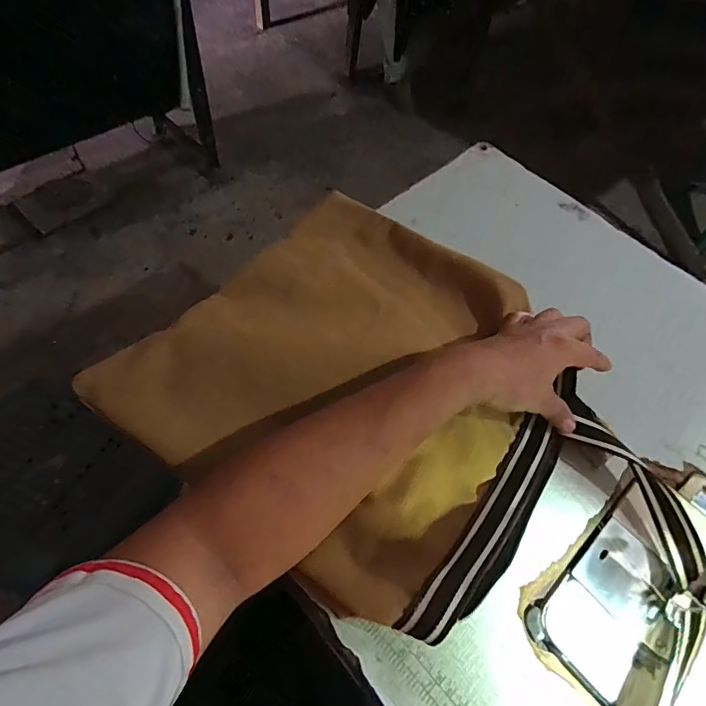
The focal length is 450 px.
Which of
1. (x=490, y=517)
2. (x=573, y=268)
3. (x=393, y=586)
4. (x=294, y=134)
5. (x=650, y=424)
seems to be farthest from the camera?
(x=294, y=134)

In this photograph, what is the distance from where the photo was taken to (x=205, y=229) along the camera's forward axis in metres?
1.594

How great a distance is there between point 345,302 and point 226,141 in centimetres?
159.7

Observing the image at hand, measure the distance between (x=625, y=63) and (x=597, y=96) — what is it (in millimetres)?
127

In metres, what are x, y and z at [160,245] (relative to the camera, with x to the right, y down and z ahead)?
(-0.629, -0.351, 1.453)

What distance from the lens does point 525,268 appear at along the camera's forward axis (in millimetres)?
535

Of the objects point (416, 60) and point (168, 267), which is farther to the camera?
point (416, 60)

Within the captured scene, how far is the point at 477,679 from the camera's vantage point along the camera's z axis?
12.45 inches

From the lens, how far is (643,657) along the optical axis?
0.330m

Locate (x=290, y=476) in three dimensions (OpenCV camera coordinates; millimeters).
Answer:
(-42, 82, 298)

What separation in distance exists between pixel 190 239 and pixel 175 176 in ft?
0.830

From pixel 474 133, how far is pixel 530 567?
2009 mm

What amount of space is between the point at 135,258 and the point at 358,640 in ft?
4.358

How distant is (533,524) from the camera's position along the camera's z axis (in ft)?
1.193

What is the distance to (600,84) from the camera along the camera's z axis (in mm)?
1756

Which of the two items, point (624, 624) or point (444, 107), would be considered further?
point (444, 107)

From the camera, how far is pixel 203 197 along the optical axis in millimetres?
1637

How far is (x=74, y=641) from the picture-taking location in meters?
0.208

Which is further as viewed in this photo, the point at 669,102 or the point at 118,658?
the point at 669,102

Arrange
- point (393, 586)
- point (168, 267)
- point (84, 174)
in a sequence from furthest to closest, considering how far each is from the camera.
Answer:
point (84, 174)
point (168, 267)
point (393, 586)

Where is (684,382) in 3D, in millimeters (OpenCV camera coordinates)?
(331, 29, 450)

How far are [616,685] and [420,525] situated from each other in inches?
6.74

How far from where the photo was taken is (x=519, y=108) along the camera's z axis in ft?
6.201
